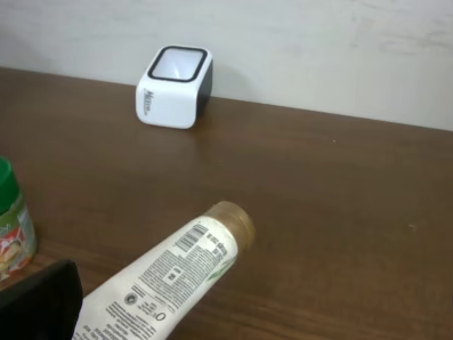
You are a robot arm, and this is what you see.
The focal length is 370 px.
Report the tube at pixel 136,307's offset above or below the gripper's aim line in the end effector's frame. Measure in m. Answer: down 0.123 metres
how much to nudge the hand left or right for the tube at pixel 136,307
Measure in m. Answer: left 0.083 metres
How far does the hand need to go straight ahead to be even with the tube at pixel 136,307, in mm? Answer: 101 millimetres
